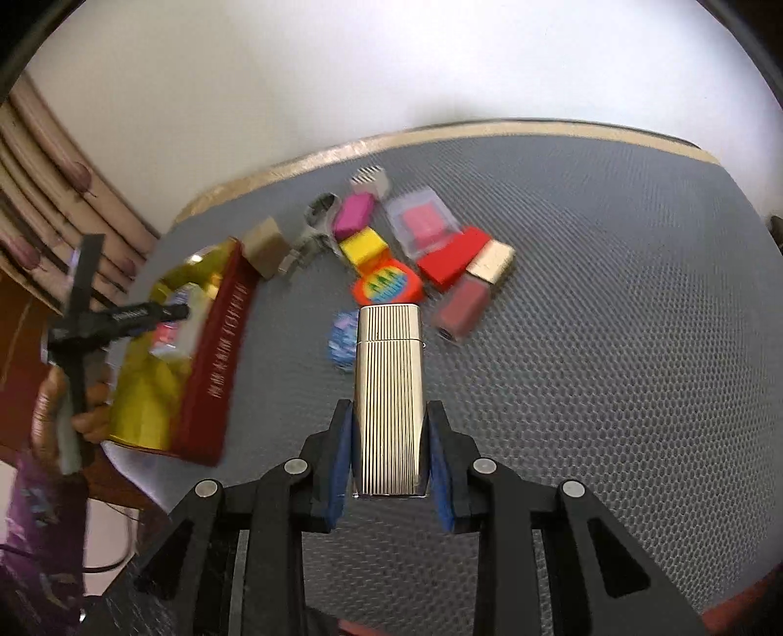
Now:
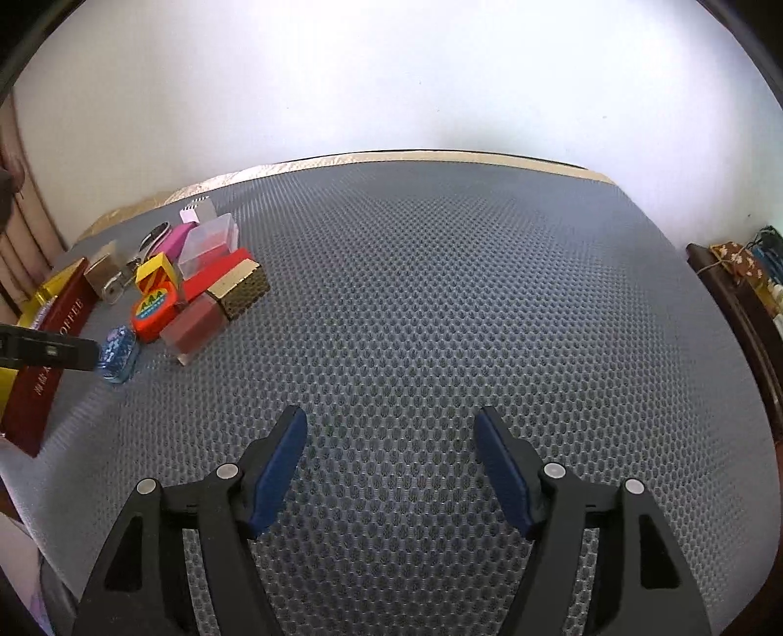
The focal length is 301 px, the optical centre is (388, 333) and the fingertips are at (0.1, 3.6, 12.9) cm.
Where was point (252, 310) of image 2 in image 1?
[507, 289]
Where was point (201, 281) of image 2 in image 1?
[445, 261]
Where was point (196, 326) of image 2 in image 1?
[474, 307]
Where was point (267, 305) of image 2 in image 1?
[527, 288]
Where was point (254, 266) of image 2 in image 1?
[508, 250]
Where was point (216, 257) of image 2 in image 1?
[438, 235]
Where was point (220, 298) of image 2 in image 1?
[489, 280]
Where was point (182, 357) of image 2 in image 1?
[457, 339]
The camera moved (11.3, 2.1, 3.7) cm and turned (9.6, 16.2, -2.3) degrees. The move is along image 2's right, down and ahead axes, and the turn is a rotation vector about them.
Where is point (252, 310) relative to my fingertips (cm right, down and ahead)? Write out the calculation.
In image 1: (507, 289)
Lens distortion: too large to triangulate
Estimated depth ~ 18.1 cm
Right of the camera ~ -8.9 cm
Down from the camera ~ -1.5 cm
Offset = (right, down, depth) - fingertips = (-8.9, -1.5, 18.1) - (0.1, 3.6, 12.9) = (-9.0, -5.1, 5.2) cm
Is that point where the fingertips would close? no
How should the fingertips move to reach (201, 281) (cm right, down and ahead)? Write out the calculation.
In image 1: (445, 261)
Lens distortion: too large to triangulate
Estimated depth ~ 17.9 cm
Right of the camera ~ -13.1 cm
Down from the camera ~ -3.6 cm
Offset = (right, down, depth) - fingertips = (-13.1, -3.6, 17.9) - (0.1, 3.6, 12.9) = (-13.2, -7.2, 5.0) cm
Is that point where the fingertips would close? no
